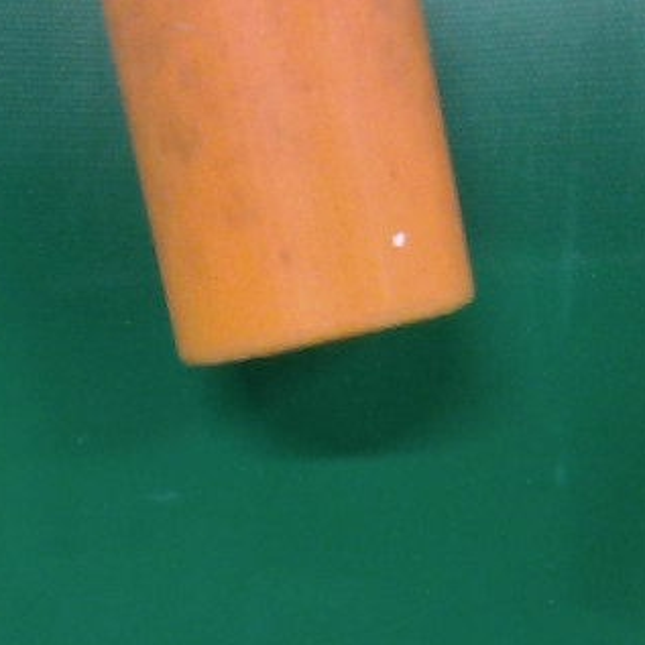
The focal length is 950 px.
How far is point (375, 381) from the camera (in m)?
0.167
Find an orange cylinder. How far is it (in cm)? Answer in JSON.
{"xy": [271, 49], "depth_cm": 13.2}
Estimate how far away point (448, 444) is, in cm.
16.7
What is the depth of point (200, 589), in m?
0.174
